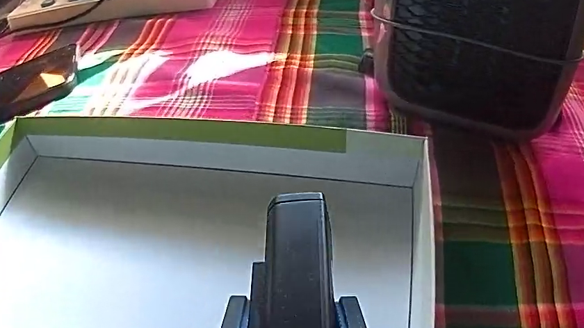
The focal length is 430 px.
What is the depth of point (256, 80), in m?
0.284
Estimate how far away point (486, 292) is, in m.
0.177
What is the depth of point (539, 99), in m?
0.195
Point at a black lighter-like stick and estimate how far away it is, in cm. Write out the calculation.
Position in the image: (297, 292)
Endpoints: (250, 313), (334, 311)
Apparent size = √((334 - 250)² + (313 - 311)²) = 84 px
Actual size ≈ 2.2 cm
Depth = focal length · actual size / apparent size = 430 · 2.2 / 84 = 11.3 cm
